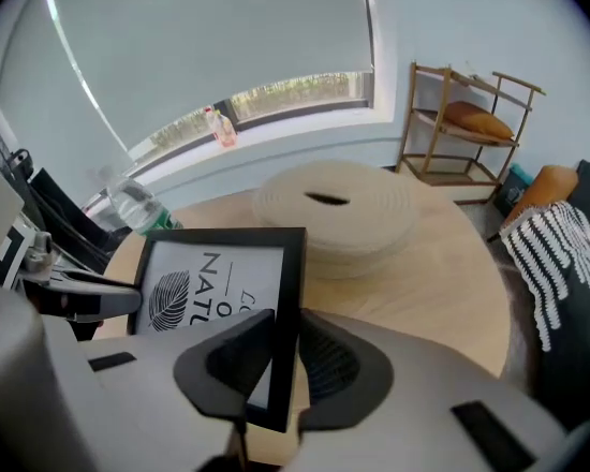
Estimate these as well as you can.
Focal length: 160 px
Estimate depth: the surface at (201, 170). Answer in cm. 91
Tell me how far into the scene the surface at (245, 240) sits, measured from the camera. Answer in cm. 12
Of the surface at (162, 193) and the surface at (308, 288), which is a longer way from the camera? surface at (162, 193)
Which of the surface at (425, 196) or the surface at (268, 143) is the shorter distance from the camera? surface at (425, 196)
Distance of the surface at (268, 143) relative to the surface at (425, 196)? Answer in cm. 80
